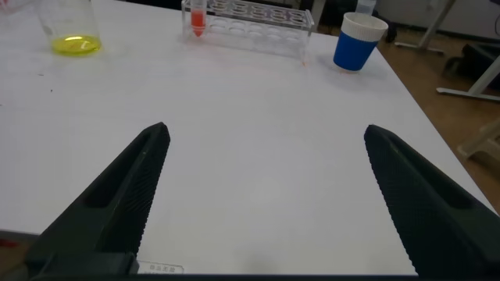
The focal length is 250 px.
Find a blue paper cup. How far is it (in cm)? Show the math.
Pixel: (363, 28)
Opposite edges: (353, 70), (367, 15)
Apparent size = √((367 − 353)² + (70 − 15)²) = 57 px
Real size ≈ 10.2 cm
Depth = focal length × real size / apparent size = 250 × 10.2 / 57 = 44.7 cm
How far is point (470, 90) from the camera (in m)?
2.022
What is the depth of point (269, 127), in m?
0.349
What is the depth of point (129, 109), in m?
0.336
